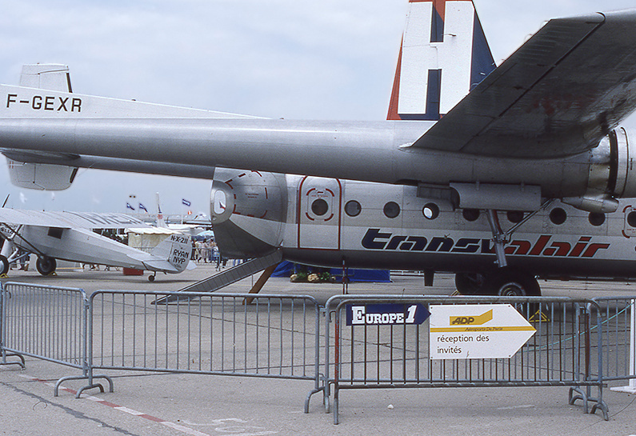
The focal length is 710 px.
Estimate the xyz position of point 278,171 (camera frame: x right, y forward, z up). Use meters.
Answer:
(-0.69, 12.55, 0.82)

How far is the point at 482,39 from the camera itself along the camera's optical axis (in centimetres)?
1542

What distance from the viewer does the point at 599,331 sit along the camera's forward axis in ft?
23.1

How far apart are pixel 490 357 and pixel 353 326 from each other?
4.73 feet

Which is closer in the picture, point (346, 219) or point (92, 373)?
point (92, 373)

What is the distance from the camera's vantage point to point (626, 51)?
9.27m

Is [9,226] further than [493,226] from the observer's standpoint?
Yes

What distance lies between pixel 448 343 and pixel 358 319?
97cm

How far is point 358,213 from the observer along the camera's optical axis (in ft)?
50.4

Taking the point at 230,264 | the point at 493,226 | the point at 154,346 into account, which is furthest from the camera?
the point at 230,264

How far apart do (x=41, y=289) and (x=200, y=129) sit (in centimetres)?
406

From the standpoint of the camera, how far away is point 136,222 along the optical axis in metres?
41.0

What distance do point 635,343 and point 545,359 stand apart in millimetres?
2327

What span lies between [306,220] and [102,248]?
14782mm

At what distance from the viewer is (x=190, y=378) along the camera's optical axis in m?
9.15

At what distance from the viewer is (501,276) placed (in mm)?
15173

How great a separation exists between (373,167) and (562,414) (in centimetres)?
632

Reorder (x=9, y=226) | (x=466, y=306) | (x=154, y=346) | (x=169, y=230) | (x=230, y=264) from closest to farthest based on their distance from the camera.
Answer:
(x=466, y=306) < (x=154, y=346) < (x=9, y=226) < (x=230, y=264) < (x=169, y=230)

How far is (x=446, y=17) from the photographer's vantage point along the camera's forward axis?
1532cm

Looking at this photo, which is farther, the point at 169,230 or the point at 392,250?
the point at 169,230

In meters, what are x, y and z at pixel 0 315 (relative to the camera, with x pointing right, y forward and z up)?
(-4.21, 9.67, -1.29)

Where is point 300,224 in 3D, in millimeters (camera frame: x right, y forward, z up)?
(-382, 15720, -140)

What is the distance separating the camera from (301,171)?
12496 millimetres
